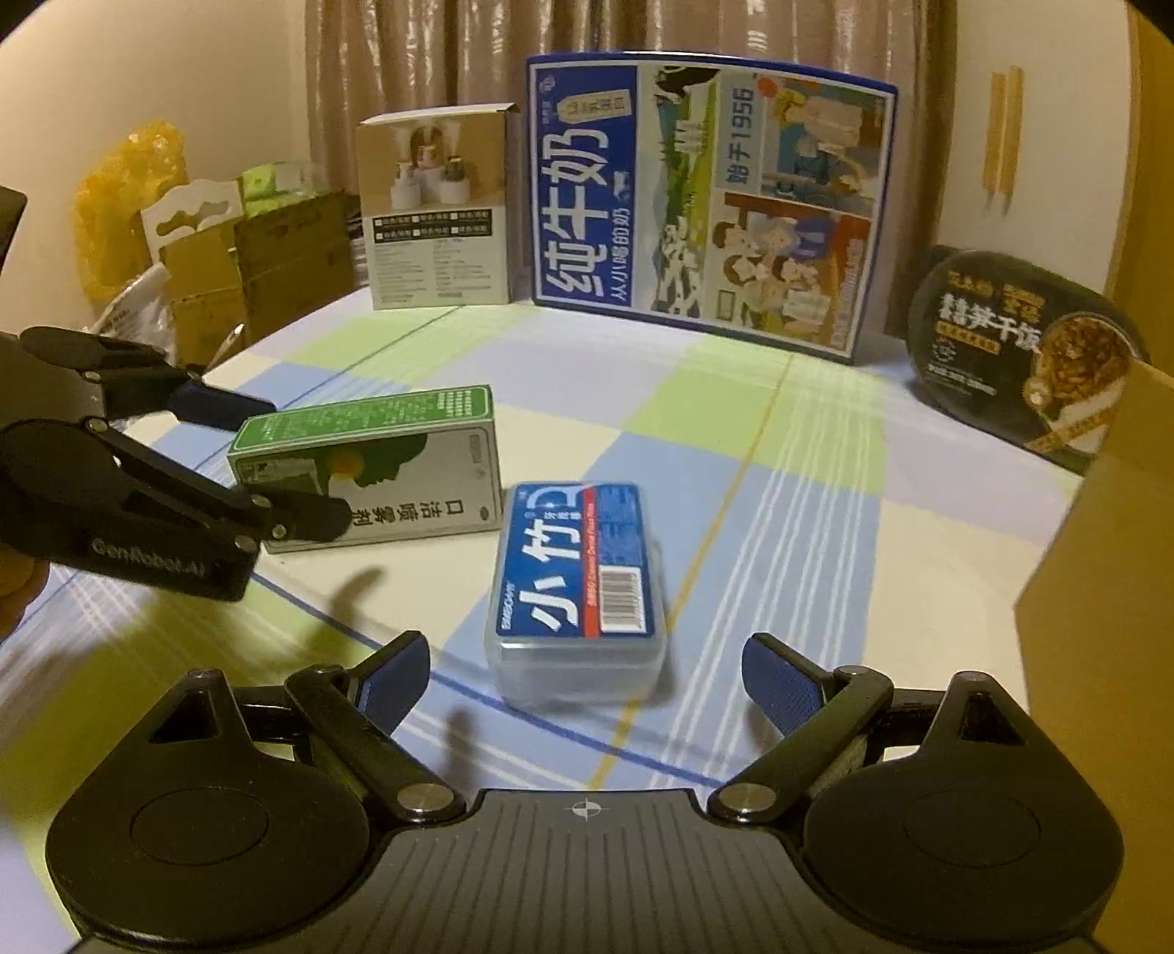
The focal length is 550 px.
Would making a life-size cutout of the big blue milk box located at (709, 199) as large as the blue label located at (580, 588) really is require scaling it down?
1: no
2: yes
2
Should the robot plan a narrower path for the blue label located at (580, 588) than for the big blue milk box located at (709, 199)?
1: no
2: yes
2
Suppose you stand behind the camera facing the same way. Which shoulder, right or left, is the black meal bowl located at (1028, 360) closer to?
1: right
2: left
1
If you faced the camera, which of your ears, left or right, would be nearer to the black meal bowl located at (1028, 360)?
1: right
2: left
2
